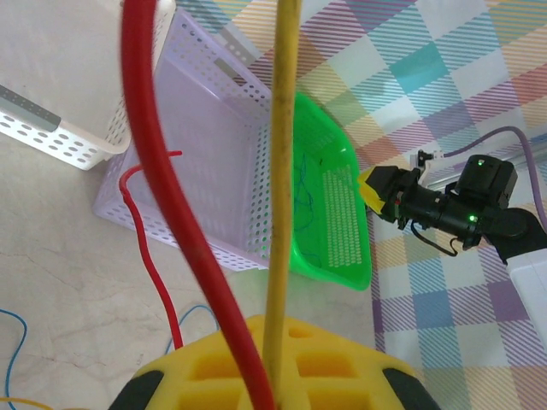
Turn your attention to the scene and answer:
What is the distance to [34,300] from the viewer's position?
319 millimetres

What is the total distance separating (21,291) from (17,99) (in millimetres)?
175

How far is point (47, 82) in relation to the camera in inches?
15.28

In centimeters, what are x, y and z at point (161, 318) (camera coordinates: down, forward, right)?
(13.8, 41.1, -13.2)

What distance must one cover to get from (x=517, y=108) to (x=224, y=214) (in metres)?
0.676

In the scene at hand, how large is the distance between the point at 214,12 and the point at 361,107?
364 millimetres

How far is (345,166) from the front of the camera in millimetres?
799

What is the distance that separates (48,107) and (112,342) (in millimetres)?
275

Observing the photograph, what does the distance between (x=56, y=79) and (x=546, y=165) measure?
3.313 feet

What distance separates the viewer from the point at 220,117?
61.2 centimetres

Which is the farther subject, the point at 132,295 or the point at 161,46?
the point at 161,46

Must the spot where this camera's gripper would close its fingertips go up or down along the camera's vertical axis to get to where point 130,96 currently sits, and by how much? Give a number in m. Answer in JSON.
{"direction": "up", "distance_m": 0.048}

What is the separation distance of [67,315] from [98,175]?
16.3 cm

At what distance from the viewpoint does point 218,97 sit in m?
0.619

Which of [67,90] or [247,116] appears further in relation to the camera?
[247,116]

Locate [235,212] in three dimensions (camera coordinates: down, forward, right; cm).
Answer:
(1.0, 56.6, -5.6)

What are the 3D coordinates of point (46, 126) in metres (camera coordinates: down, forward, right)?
(-0.072, 0.303, -0.203)

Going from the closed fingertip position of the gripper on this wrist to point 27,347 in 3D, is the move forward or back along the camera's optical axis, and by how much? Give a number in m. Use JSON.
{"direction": "forward", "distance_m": 0.211}

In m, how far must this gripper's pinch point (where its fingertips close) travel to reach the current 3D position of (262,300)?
0.478

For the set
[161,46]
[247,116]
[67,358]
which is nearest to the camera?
[67,358]

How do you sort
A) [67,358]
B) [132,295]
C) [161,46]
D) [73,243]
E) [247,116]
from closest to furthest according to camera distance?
[67,358] < [73,243] < [132,295] < [161,46] < [247,116]

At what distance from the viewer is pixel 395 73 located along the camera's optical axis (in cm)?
67.1

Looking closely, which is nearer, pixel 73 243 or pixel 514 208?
pixel 73 243

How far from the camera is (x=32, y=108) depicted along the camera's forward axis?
0.290 meters

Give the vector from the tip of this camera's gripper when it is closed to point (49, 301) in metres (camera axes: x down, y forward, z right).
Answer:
(0.059, 0.235, -0.216)

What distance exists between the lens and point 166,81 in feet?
1.753

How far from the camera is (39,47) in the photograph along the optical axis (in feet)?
1.290
